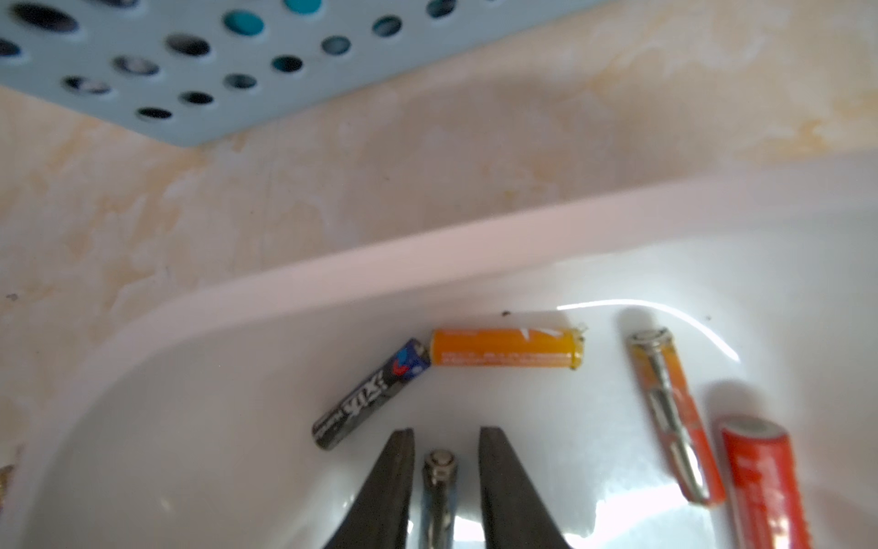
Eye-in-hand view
In the wrist view, the vertical jog that puts the tool tip in line with the orange battery at pixel 528,347 is 30mm up.
In the wrist view, the vertical jog that puts the tool tip in line with the red battery at pixel 769,513 is 1mm down.
In the wrist view, the vertical jog that puts the tool tip in line with the grey battery at pixel 440,462 is 5mm down.
In the wrist view, the vertical jog that puts the tool tip in line with the pale-tipped battery at pixel 404,367 is 20mm up.
Only counting the approach direction, the orange battery at pixel 528,347 is forward of the fingertip plane by 7mm.
